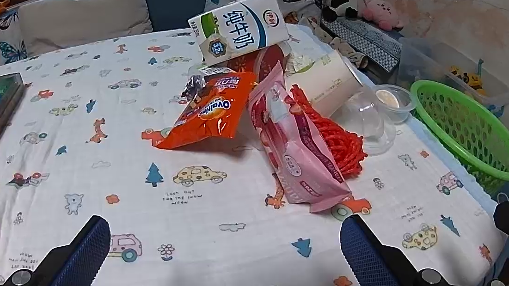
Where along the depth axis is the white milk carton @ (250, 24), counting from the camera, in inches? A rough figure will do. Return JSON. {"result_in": 12}
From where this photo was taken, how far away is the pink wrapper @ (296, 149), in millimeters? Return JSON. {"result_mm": 215}
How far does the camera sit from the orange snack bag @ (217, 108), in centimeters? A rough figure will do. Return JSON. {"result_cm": 27}
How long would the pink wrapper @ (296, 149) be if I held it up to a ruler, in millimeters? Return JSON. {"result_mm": 124}
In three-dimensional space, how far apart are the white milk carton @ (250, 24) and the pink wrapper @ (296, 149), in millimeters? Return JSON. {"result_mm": 172}
